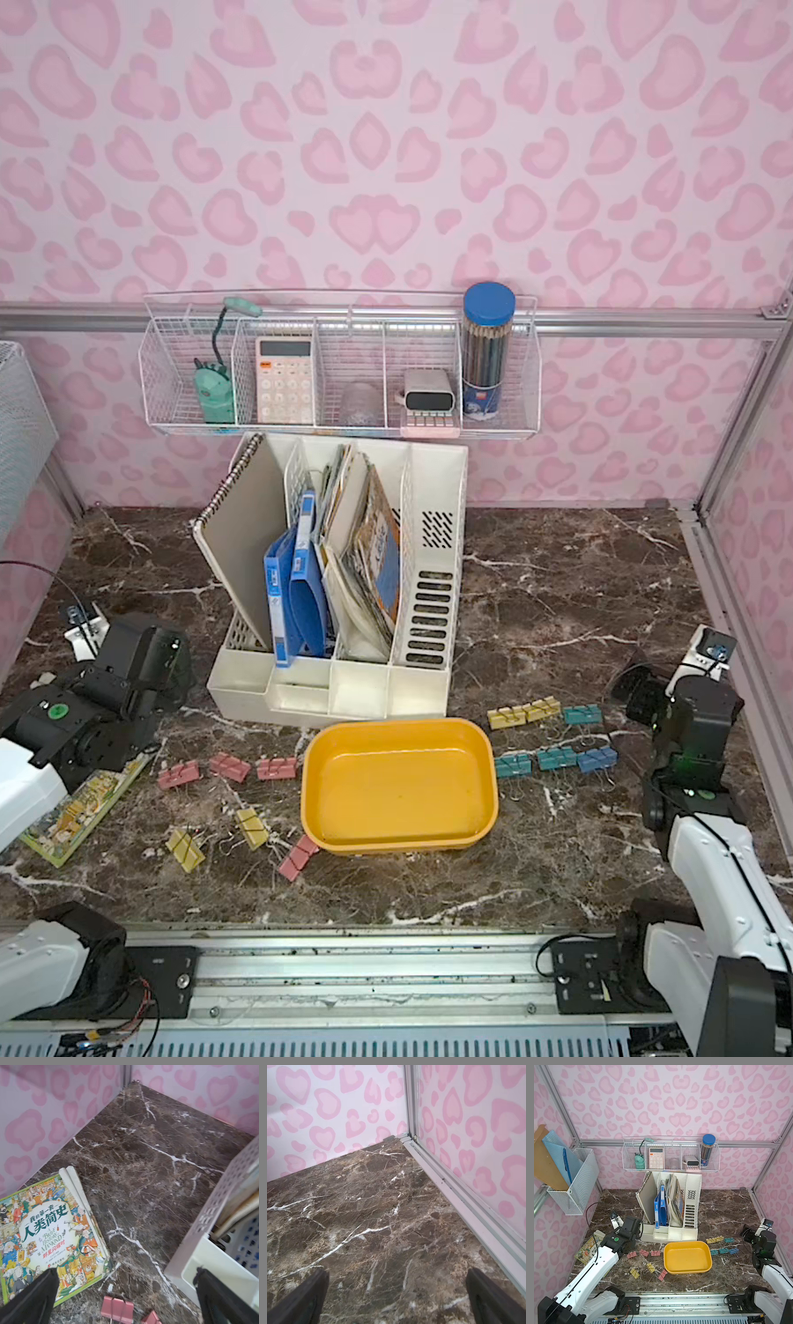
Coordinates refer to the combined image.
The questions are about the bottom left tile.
(1) Lateral offset direction of the illustrated book @ (x=49, y=1231) relative to the TCP: left or right?
Solution: left
(2) Am I to the right of the pink clip @ (x=117, y=1308), meaning I should slide left? (Y/N)
Solution: Y
(3) From this vantage point, how far off is the illustrated book @ (x=49, y=1231)?
Solution: 28.6 centimeters
(4) The pink clip @ (x=117, y=1308) — how far ahead of the fingertips along the approach axis?
Solution: 6.9 centimeters
